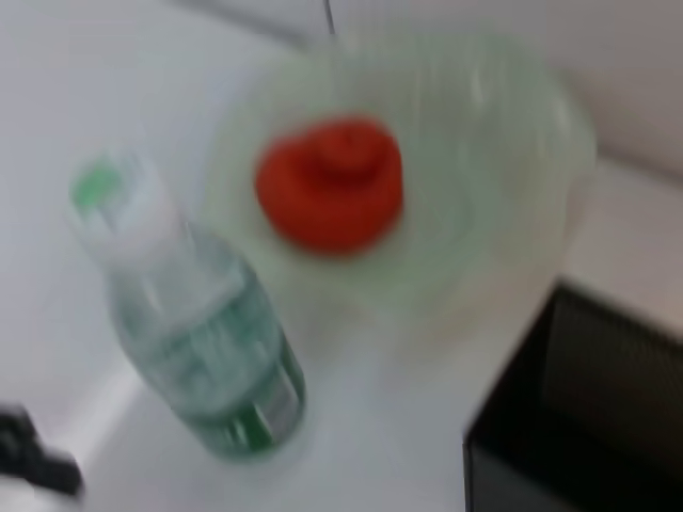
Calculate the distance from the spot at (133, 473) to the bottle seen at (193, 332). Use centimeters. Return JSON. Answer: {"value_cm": 15.4}
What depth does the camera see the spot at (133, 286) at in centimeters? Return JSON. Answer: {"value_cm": 21.8}
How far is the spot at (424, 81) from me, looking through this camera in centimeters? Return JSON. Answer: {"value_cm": 42.7}
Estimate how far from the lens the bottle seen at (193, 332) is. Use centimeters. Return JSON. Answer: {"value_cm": 23.8}
